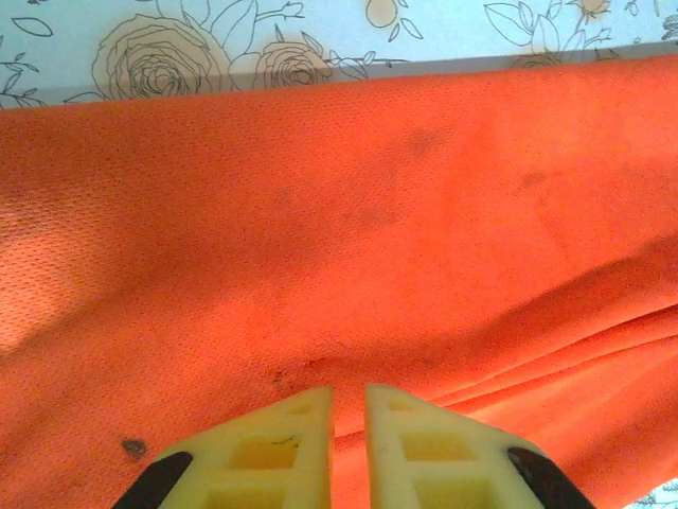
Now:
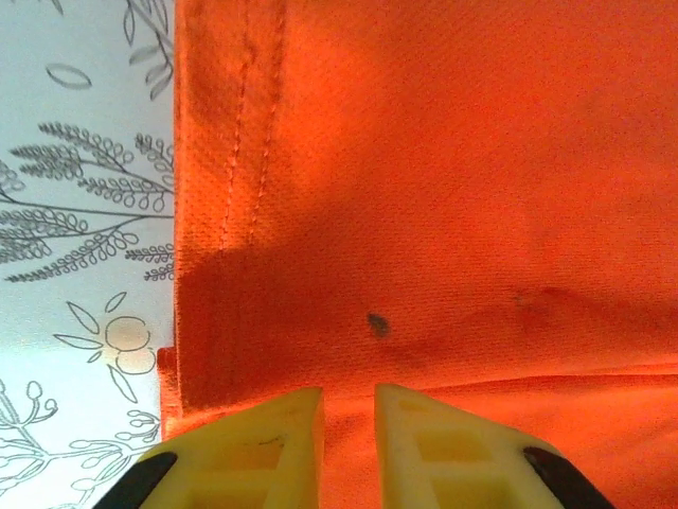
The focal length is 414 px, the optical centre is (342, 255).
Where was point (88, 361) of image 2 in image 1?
out of view
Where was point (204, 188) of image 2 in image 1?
out of view
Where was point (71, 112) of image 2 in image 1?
out of view
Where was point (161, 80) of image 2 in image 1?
out of view
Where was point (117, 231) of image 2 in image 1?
out of view
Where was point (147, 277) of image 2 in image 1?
out of view
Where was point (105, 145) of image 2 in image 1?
out of view
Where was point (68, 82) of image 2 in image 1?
out of view
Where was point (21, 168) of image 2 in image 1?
out of view
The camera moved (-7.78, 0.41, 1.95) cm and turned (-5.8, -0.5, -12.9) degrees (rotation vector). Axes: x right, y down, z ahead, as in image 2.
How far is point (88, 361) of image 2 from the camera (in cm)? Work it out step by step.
In image 1: out of view, so can't triangulate
Depth ~ 10.5 cm
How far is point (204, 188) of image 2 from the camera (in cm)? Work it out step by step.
In image 1: out of view, so can't triangulate
Depth ~ 9.8 cm
